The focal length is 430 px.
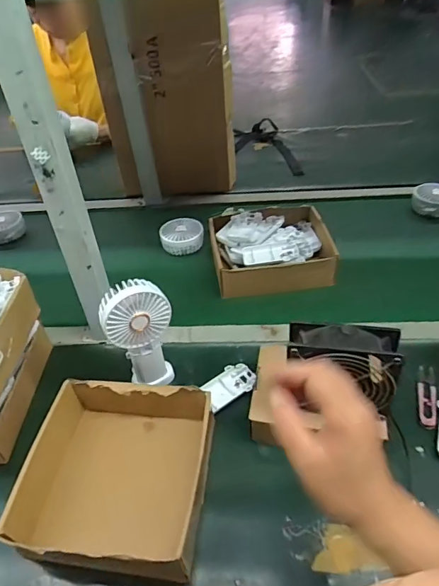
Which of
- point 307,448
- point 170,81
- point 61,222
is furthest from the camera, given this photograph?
point 170,81

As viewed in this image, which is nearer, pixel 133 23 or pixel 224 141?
pixel 133 23

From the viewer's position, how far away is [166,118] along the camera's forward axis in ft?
3.113

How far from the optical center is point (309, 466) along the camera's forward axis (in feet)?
1.047

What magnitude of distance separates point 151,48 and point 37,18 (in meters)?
0.544

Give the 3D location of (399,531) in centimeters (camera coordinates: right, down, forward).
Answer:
(12.6, 16.7, 30.3)

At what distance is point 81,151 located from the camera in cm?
142.4

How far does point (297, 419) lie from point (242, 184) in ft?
3.265

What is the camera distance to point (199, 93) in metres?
0.918

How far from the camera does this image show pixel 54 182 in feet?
1.697

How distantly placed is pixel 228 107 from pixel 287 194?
251 mm

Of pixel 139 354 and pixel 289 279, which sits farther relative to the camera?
pixel 289 279

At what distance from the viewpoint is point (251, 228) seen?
0.835m

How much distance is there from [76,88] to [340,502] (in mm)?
1449

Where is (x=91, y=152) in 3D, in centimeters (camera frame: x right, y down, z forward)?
(-42.8, -47.0, 143.1)

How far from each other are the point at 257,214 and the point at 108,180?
81.6cm

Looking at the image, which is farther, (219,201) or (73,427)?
(219,201)

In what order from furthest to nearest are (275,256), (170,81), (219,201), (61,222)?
(219,201), (170,81), (275,256), (61,222)

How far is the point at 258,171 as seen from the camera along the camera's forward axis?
1223mm

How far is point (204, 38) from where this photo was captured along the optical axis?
0.843 meters

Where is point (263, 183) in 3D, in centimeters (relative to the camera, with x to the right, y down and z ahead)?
(12.2, -30.7, 121.5)

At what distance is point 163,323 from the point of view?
559mm

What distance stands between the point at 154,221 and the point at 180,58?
41.4 centimetres
